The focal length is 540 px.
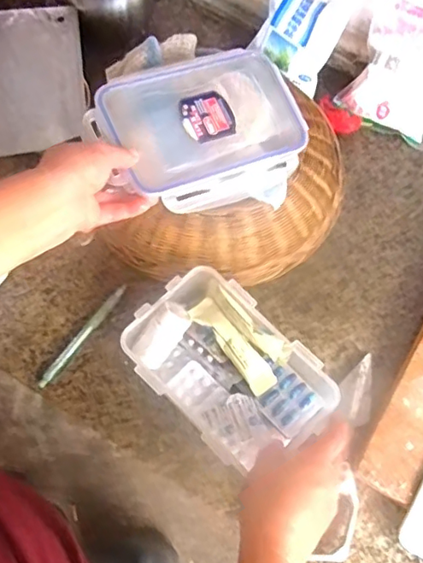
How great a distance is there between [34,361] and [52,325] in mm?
43

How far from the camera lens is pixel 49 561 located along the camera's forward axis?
0.30m

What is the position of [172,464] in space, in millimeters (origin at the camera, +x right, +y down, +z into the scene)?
(-38, 179, 522)

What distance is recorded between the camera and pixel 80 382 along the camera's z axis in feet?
1.81

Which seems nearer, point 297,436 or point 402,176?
point 297,436

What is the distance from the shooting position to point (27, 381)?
0.55m

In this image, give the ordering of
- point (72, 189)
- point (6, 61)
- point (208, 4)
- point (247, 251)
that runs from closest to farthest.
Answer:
point (72, 189) < point (247, 251) < point (6, 61) < point (208, 4)

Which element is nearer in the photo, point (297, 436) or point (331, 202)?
point (297, 436)

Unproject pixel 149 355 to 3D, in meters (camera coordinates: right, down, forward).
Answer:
(-0.061, 0.073, 0.529)

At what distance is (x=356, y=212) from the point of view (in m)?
0.64

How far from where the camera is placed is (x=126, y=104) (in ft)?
1.77

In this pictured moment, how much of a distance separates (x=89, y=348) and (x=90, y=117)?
0.23 m

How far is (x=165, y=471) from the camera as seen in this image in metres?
0.52

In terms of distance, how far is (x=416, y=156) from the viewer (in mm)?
684

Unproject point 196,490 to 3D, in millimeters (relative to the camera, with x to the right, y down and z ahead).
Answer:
(-14, 201, 512)

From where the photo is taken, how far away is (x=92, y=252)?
60.3cm

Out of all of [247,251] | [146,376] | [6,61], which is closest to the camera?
[146,376]

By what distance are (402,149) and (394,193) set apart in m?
0.07

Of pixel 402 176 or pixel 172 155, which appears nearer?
pixel 172 155

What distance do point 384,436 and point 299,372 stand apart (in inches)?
4.03

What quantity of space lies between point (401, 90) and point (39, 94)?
0.41 meters

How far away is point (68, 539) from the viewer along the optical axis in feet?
1.17

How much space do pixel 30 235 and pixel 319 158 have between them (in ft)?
1.09
